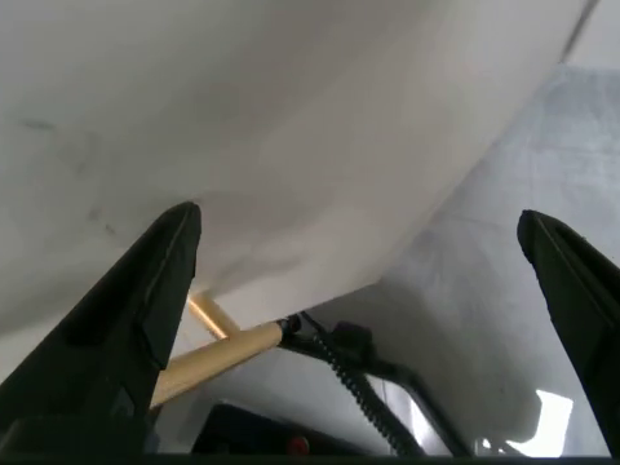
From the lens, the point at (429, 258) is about 68.2cm away.
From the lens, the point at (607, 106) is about 59.6cm away.
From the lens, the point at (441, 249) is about 67.5cm away.
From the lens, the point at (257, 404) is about 57.9cm away.
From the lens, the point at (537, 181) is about 62.5cm away.
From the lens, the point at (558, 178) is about 61.5cm away.
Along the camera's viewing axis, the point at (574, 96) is 61.2cm out.
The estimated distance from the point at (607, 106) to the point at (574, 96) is 4.8cm.
